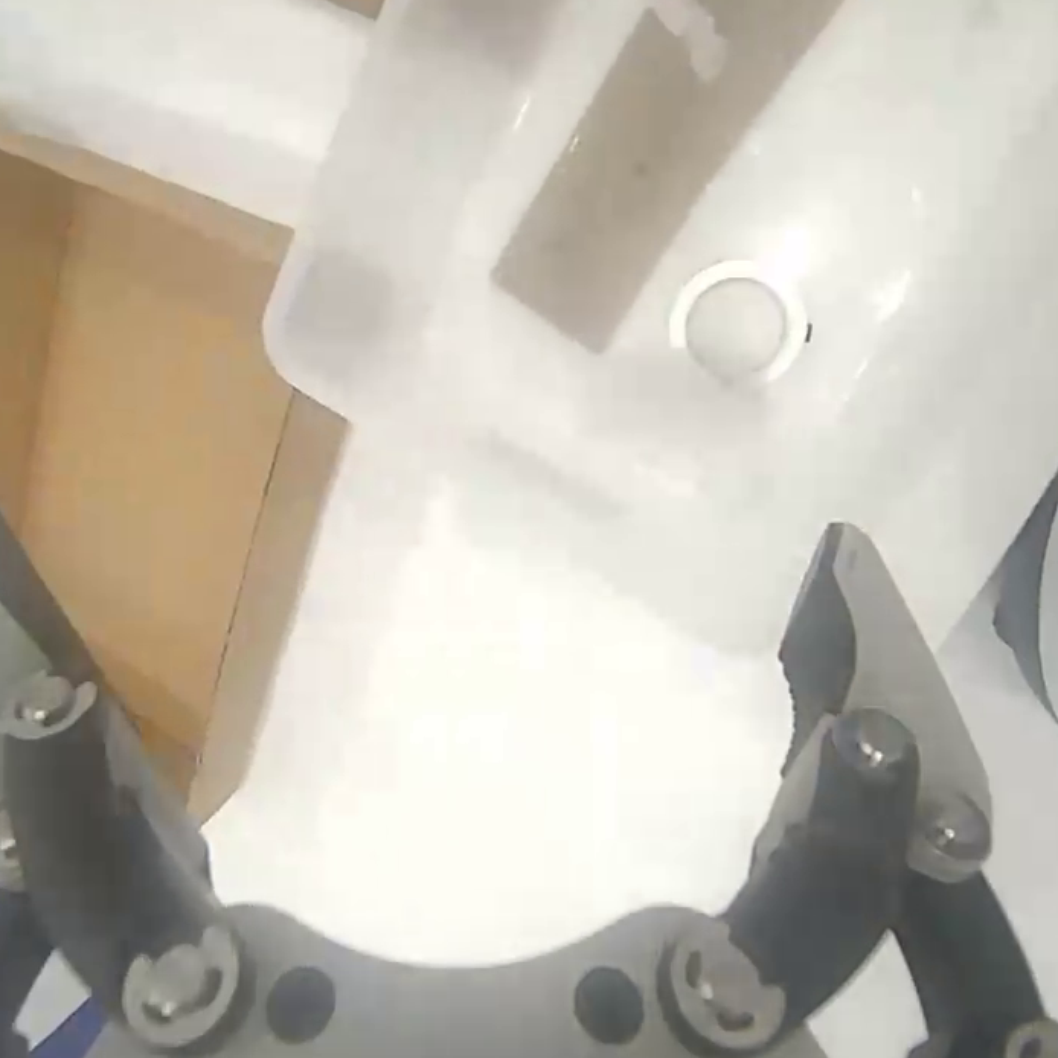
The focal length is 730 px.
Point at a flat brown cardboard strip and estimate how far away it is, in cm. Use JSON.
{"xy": [724, 29], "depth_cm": 26.3}
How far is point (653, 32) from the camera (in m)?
0.272
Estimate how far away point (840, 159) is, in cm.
25.7
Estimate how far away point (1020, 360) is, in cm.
24.6
